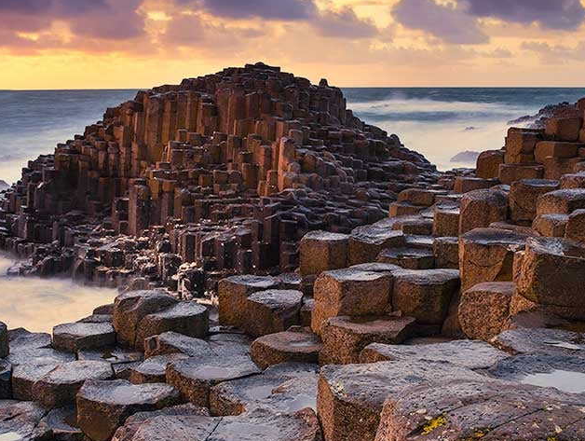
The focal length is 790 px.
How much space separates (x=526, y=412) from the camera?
2.92 meters

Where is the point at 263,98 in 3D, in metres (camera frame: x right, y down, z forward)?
(-0.76, -3.17, 20.92)

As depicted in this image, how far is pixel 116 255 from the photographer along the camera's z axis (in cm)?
1662

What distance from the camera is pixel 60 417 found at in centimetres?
744

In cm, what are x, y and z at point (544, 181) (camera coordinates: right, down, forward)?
(299, -46, 940)

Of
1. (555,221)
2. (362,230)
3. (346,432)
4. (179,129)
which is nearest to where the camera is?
(346,432)

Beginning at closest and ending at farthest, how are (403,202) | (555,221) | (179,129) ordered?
(555,221) < (403,202) < (179,129)

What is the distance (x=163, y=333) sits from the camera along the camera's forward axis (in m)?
8.32

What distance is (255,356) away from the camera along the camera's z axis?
7.19 m

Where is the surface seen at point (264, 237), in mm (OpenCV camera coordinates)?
(-462, 278, 12912)

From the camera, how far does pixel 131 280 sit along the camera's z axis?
14976 millimetres

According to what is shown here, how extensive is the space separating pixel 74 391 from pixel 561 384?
508 cm

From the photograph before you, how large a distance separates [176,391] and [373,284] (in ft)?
6.39

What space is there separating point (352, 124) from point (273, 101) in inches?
158

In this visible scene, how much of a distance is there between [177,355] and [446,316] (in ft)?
8.31

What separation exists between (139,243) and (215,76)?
9.50 metres

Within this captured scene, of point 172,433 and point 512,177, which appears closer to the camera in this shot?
point 172,433

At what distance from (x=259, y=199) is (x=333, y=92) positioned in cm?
992

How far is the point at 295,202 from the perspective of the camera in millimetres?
13962

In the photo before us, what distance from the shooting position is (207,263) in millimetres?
12809

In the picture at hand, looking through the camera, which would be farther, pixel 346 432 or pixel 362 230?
pixel 362 230

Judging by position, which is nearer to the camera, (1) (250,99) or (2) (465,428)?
(2) (465,428)

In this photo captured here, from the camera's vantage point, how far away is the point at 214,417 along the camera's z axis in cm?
522
